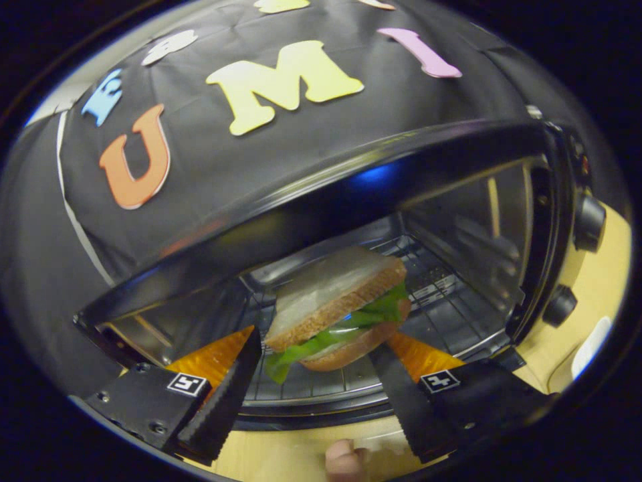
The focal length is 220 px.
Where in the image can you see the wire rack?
[449,301]

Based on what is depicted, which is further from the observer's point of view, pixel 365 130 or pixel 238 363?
pixel 365 130

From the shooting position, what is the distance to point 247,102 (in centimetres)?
39.4

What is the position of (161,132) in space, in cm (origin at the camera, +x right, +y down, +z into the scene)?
(-41.6, -33.1, 38.1)

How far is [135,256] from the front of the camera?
1.775ft

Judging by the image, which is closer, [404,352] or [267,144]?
[404,352]

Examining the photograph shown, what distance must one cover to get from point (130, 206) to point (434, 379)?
781 millimetres

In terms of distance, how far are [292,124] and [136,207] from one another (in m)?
0.534

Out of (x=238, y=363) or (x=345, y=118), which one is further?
(x=345, y=118)

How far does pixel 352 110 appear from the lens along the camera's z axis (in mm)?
432

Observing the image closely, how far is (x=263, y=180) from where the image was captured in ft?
1.554

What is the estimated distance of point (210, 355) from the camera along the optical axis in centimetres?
9.4

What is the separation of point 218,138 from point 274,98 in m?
0.176

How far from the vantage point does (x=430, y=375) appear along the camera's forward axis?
0.068 meters

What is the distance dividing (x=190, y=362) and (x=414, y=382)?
0.112m

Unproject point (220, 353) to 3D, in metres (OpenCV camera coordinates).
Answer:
(-0.057, 0.073, 0.099)

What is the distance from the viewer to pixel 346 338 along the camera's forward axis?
11.0 cm

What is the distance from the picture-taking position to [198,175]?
17.89 inches
